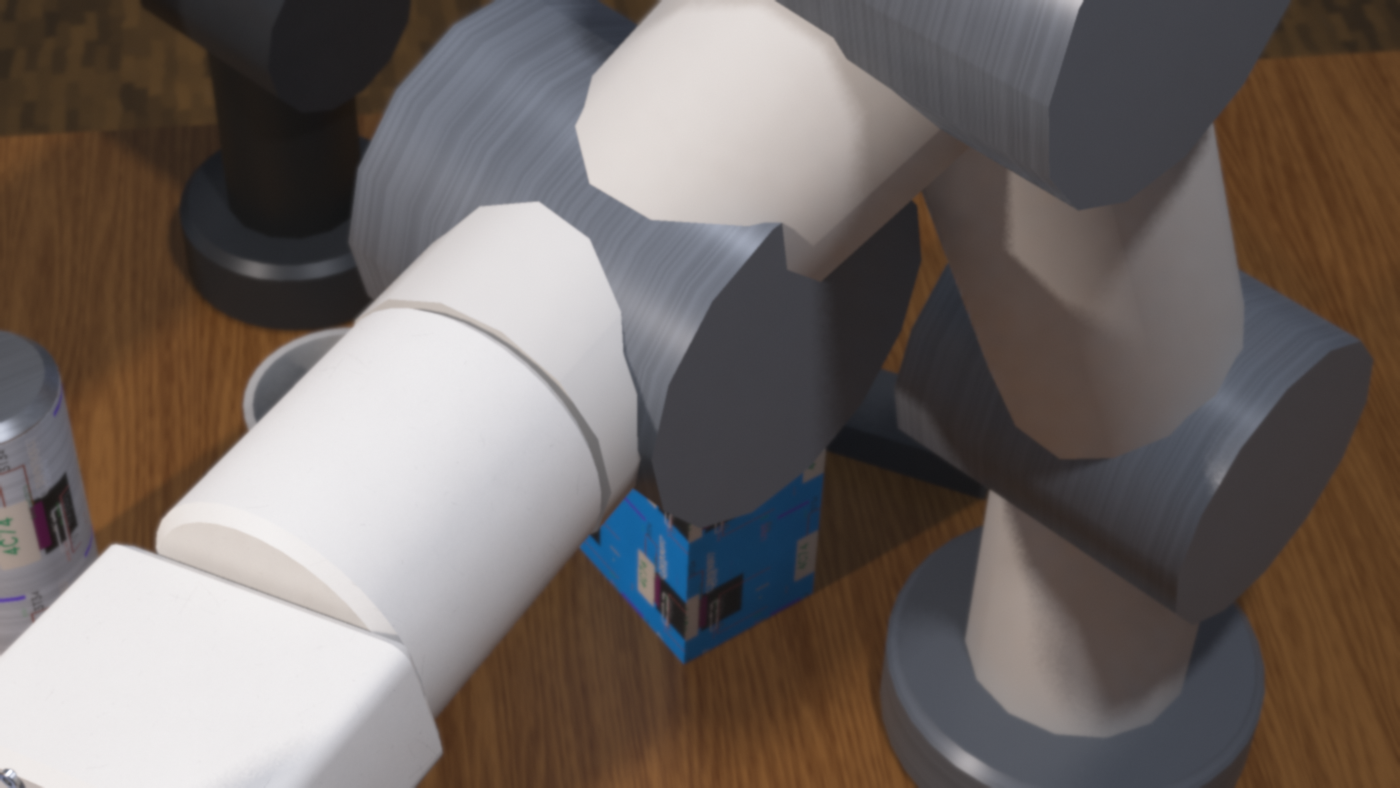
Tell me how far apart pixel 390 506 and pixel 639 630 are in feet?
1.232

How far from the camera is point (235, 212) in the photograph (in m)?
1.000

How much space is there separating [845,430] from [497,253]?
0.388 metres

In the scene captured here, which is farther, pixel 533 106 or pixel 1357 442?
pixel 1357 442

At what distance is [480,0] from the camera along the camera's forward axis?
8.453 feet

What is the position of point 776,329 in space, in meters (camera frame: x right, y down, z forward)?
(0.018, -0.015, 0.603)

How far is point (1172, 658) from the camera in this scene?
82.1cm

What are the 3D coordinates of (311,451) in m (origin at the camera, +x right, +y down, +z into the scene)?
(-0.083, 0.012, 0.545)

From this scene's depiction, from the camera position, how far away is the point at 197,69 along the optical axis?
248.7cm

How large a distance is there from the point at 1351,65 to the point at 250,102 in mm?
503

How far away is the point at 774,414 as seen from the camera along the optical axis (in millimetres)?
625

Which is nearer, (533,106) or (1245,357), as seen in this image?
(533,106)

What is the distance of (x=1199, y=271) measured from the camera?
657mm

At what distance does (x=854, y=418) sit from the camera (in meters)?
0.959

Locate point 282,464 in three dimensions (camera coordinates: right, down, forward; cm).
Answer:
(-8.9, 1.5, 54.3)

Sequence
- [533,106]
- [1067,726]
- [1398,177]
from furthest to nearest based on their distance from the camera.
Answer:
[1398,177], [1067,726], [533,106]

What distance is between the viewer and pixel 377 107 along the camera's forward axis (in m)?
2.454

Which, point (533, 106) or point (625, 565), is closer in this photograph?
point (533, 106)

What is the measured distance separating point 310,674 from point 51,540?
332 mm

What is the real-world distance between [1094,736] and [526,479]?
0.336 metres

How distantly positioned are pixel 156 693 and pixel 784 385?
17.6 centimetres

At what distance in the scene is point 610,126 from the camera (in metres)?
0.591

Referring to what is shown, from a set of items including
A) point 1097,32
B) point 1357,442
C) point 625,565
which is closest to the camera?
point 1097,32
